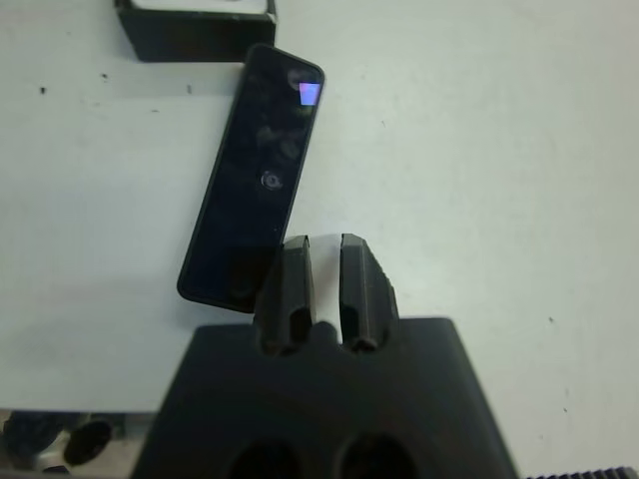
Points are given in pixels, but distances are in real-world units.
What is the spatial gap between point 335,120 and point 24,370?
5.54 inches

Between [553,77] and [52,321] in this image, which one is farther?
[553,77]

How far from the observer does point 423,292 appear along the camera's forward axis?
131 millimetres

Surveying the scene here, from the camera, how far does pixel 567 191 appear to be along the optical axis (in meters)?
0.16

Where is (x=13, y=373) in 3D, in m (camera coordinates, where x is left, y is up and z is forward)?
(0.100, -0.037, 0.089)

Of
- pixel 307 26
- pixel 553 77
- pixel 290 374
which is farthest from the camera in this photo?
pixel 553 77

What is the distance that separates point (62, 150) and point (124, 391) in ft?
0.28

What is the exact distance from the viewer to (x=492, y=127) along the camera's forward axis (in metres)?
0.15

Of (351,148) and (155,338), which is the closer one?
(155,338)

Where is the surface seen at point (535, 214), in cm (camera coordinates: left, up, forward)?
(-10.5, 2.2, 15.1)

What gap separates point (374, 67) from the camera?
13.1 centimetres

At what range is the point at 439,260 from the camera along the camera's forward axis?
0.14 meters

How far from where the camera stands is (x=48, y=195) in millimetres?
96

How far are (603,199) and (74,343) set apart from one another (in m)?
0.26

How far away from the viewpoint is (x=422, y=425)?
0.147ft

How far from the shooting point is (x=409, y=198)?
0.13m

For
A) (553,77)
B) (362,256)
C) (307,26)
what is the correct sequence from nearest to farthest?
(362,256)
(307,26)
(553,77)

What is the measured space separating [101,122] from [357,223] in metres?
0.10

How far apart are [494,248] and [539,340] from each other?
2.08 inches

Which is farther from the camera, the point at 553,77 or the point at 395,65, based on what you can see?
the point at 553,77

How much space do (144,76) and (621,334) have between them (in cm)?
26.3

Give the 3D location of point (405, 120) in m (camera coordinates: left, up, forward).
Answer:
(-0.034, 0.061, 0.134)

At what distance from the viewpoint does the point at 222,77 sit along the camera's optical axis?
0.372 ft
